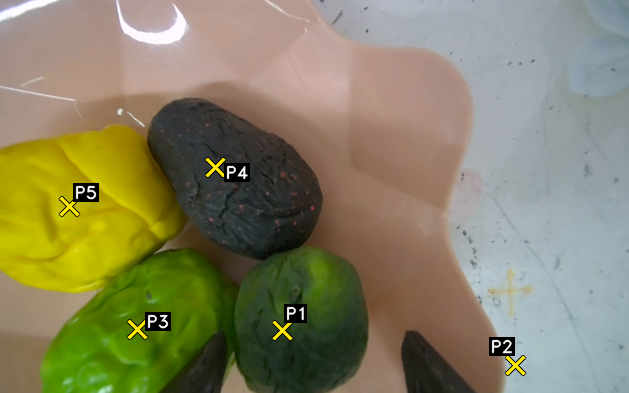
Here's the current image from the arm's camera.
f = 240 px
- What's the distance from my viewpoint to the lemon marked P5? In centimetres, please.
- around 8.7 centimetres
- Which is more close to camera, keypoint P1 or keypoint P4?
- keypoint P1
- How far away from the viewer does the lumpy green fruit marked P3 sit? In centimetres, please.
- around 8.1 centimetres
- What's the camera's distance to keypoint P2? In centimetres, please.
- around 14.5 centimetres
